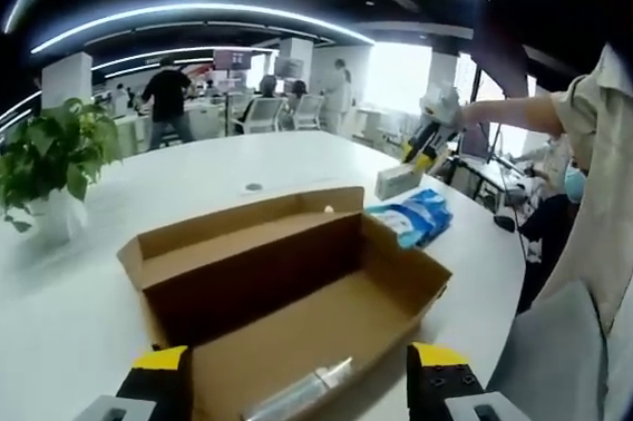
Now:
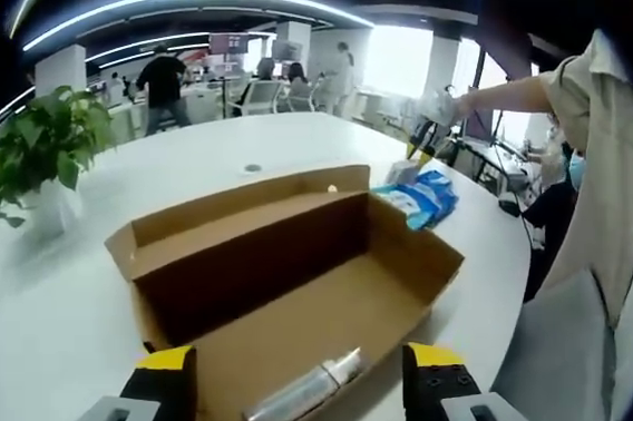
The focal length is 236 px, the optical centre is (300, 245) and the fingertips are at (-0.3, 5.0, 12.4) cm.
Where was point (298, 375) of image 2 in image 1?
[293, 381]
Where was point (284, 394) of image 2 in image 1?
[280, 398]
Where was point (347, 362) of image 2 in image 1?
[338, 370]
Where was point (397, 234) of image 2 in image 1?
[388, 252]
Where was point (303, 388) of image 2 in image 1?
[298, 393]
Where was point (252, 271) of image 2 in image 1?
[252, 285]
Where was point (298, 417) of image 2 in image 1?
[292, 419]
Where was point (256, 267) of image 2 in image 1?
[256, 282]
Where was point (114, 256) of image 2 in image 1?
[125, 267]
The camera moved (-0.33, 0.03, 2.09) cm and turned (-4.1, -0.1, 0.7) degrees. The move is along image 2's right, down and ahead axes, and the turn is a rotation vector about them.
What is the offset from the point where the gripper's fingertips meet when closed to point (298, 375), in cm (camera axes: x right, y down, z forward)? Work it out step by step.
In image 1: (293, 381)
Lens distortion: too large to triangulate
Depth ~ 19.7 cm
Right of the camera ~ -0.2 cm
Down from the camera ~ 12.3 cm
From the fingertips = (right, down, depth) - fingertips = (-0.2, 12.3, 19.7) - (-0.3, 5.0, 12.4) = (0.1, 7.3, 7.3) cm
Between the fingers? no
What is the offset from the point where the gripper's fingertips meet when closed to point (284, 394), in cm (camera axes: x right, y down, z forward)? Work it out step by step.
In image 1: (280, 398)
Lens distortion: too large to triangulate
Depth ~ 16.1 cm
Right of the camera ~ -1.3 cm
Down from the camera ~ 12.0 cm
From the fingertips = (right, down, depth) - fingertips = (-1.3, 12.0, 16.1) - (-0.3, 5.0, 12.4) = (-1.0, 7.0, 3.7) cm
Between the fingers? no
